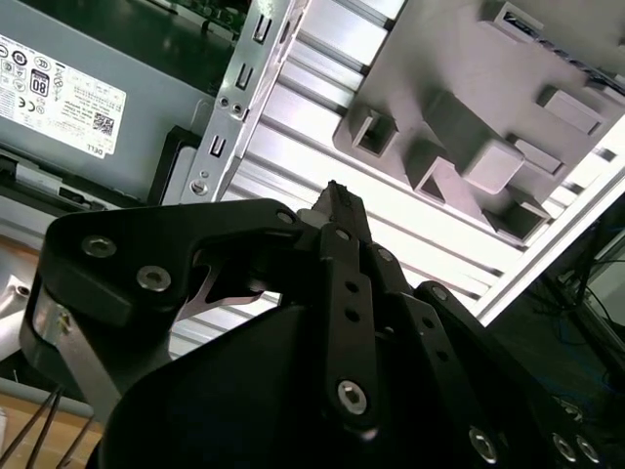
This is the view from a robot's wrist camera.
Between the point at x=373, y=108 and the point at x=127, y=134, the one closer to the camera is the point at x=127, y=134.
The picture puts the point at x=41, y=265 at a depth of seventy-three millimetres.
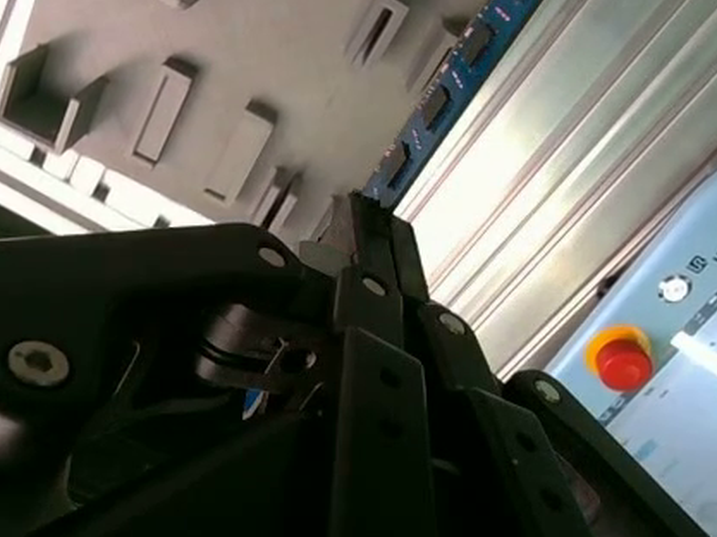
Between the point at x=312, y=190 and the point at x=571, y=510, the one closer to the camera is the point at x=571, y=510.
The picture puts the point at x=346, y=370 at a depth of ninety-four millimetres.
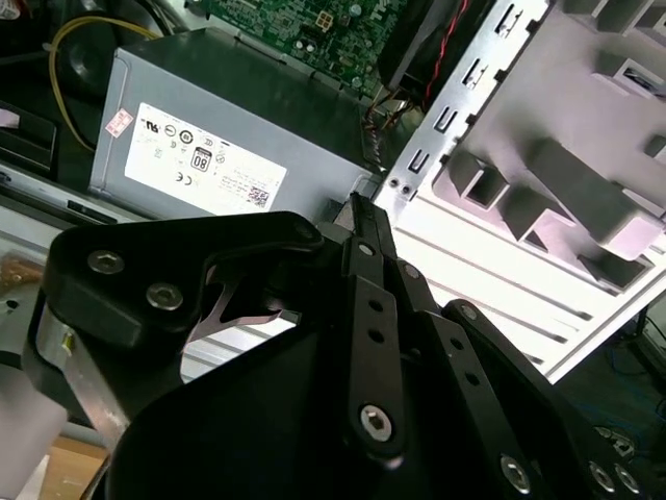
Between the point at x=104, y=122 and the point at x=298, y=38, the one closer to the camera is the point at x=104, y=122.
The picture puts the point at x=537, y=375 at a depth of one hundred millimetres.
